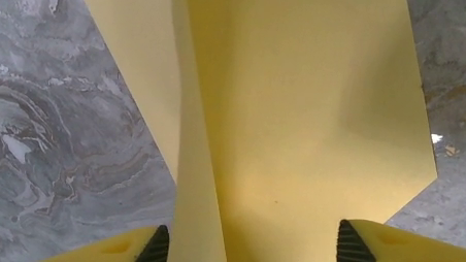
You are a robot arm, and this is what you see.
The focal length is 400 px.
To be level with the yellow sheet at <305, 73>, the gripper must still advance 3 centimeters.
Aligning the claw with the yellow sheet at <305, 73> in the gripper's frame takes 1 centimeter right and 3 centimeters up.
